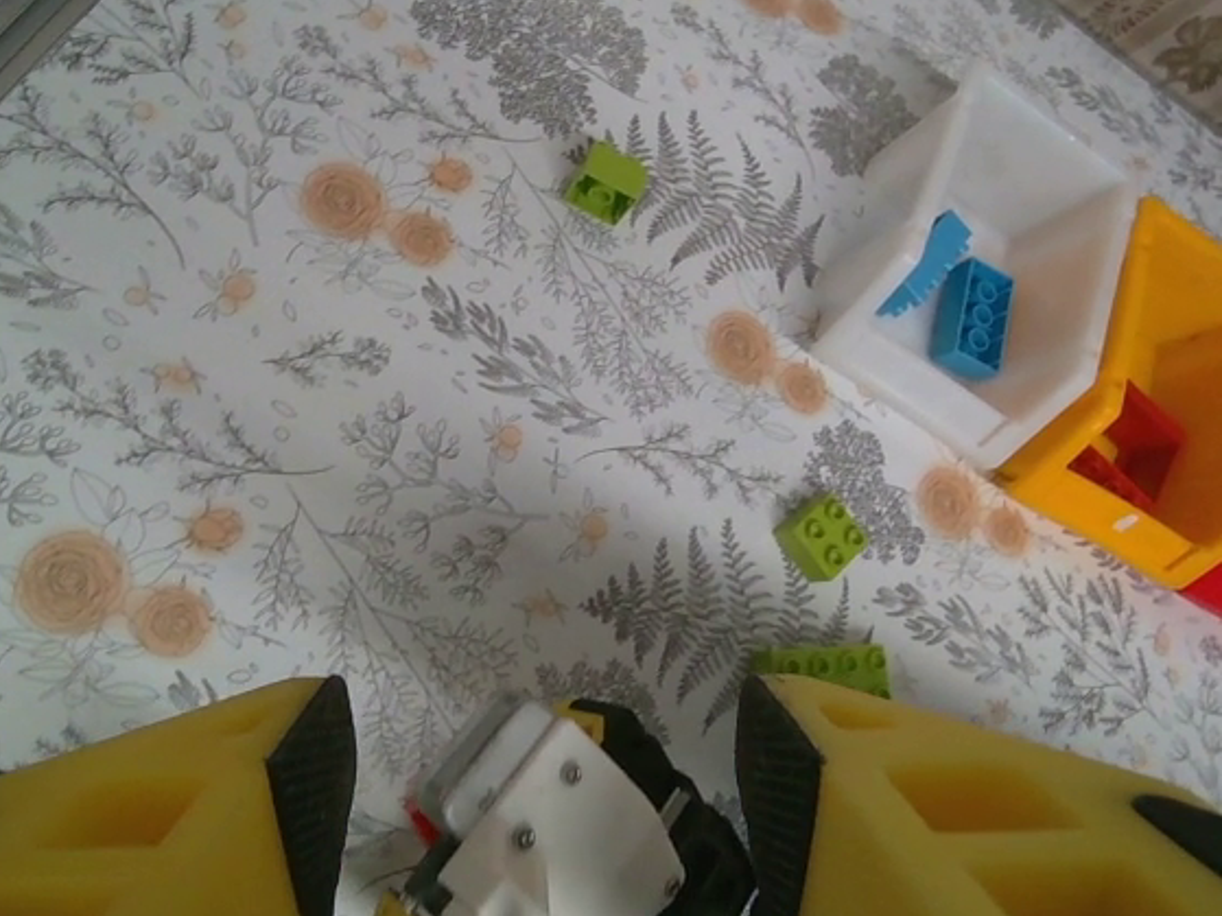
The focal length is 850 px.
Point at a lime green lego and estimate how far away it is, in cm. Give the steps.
Location: (606, 184)
Edges: (592, 214), (626, 155)
Apparent span = √((626 − 592)² + (214 − 155)²) = 68 px
Actual span ≈ 3.5 cm
Distance = focal length × actual span / apparent span = 850 × 3.5 / 68 = 43.8 cm
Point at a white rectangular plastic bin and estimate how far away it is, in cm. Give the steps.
Location: (1043, 204)
Edges: (866, 187), (1100, 349)
Apparent span = √((1100 − 866)² + (349 − 187)²) = 285 px
Actual span ≈ 15.0 cm
Distance = focal length × actual span / apparent span = 850 × 15.0 / 285 = 44.7 cm
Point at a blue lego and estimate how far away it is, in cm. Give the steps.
Location: (976, 298)
Edges: (936, 311), (1006, 326)
Apparent span = √((1006 − 936)² + (326 − 311)²) = 72 px
Actual span ≈ 4.0 cm
Distance = focal length × actual span / apparent span = 850 × 4.0 / 72 = 47.2 cm
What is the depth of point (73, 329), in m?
0.354
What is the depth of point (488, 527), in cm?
38.6
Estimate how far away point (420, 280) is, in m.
0.406
